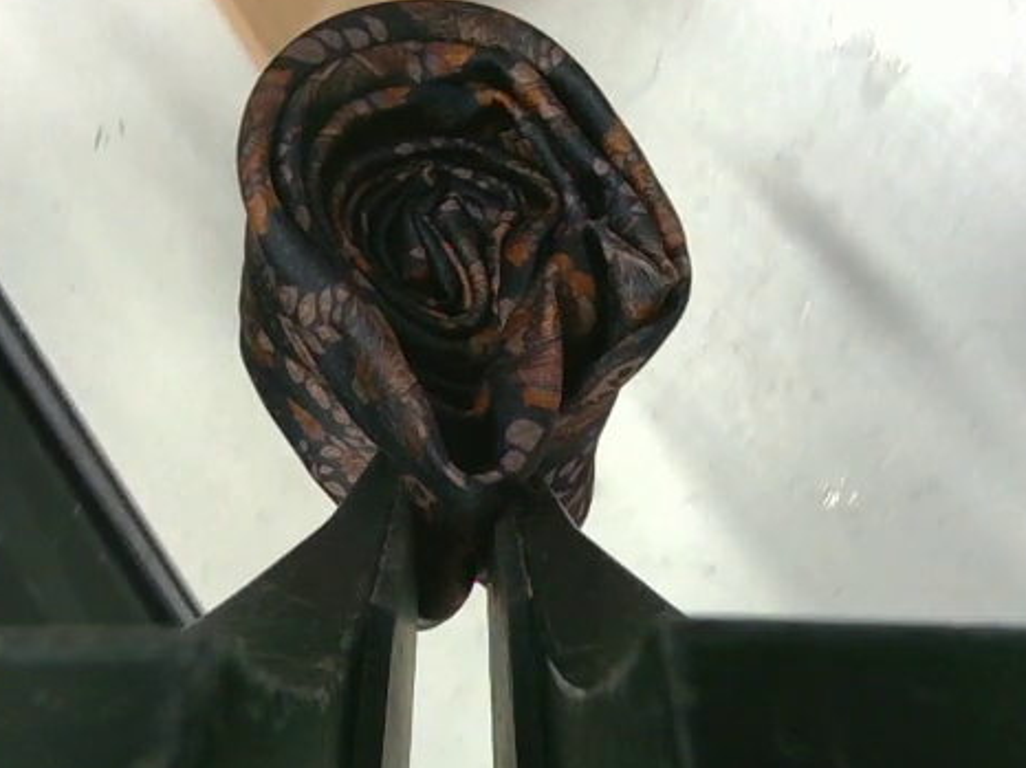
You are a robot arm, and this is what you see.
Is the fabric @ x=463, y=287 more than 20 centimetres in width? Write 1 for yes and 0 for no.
0
